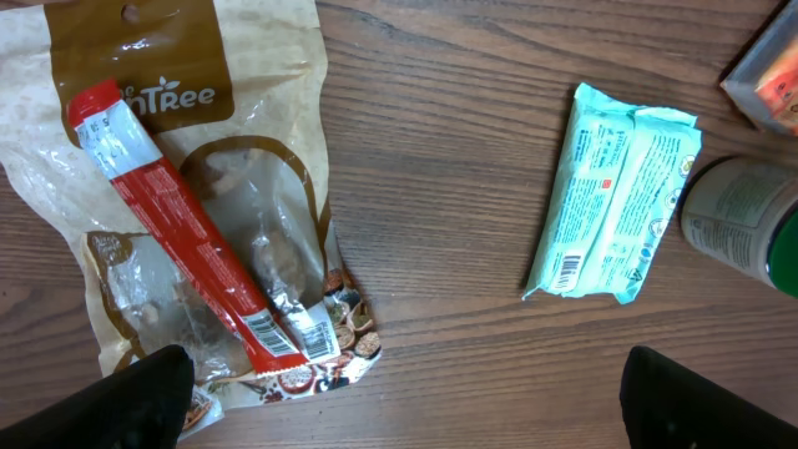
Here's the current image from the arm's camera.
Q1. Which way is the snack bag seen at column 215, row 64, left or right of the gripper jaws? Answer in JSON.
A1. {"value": "left"}

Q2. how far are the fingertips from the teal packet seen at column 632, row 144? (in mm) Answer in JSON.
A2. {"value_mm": 193}

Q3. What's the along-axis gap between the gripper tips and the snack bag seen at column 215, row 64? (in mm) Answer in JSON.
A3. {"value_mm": 120}

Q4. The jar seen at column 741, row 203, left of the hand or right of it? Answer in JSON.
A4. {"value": "right"}

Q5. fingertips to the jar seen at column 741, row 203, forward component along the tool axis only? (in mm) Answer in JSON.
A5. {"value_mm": 141}

